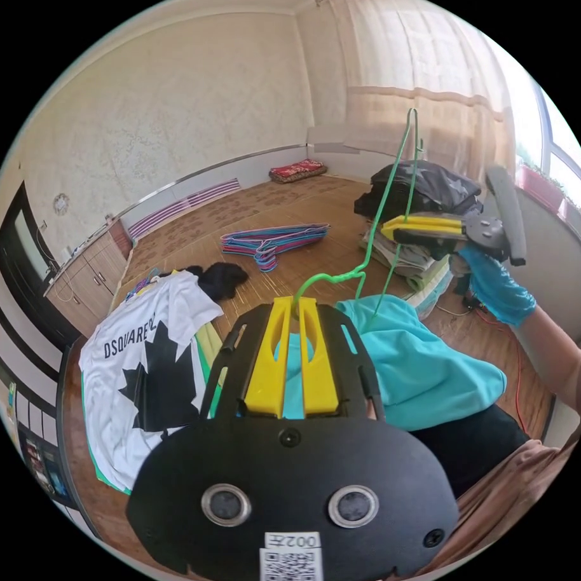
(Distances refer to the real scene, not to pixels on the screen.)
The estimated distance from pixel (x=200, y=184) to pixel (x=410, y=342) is 230.2 cm.
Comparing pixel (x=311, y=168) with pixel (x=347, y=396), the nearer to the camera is pixel (x=347, y=396).
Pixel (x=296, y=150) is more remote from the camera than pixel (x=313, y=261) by 131.3 cm.
